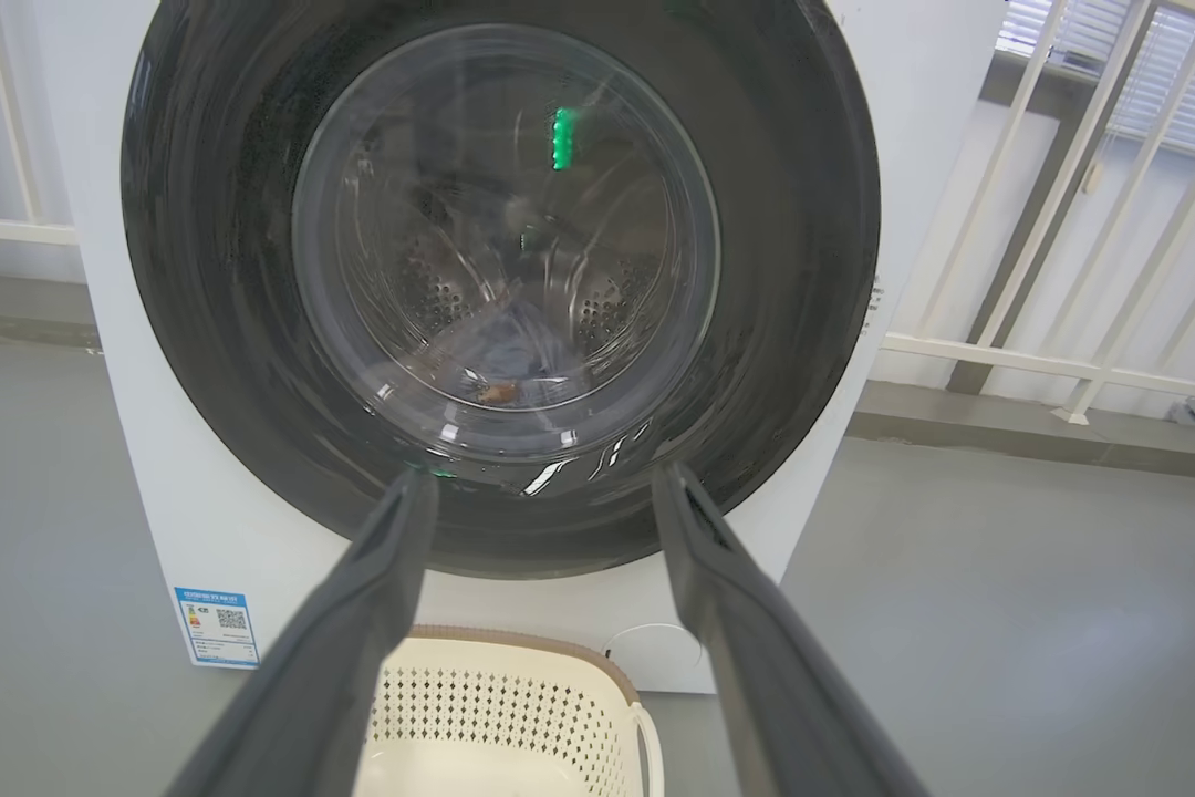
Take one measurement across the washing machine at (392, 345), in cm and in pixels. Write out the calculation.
Actual size ≈ 56.4 cm
Edge pixels: (103, 345), (876, 345)
Apparent size = 876 - 103 = 773 px
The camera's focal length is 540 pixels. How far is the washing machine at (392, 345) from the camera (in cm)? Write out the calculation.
Depth = focal length · actual size / apparent size = 540 · 56.4 / 773 = 39.4 cm
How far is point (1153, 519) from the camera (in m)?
1.05
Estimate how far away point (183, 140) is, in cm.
30.2
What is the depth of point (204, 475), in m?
0.43
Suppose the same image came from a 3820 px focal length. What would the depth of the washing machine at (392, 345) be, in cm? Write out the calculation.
Depth = focal length · actual size / apparent size = 3820 · 56.4 / 773 = 278.7 cm
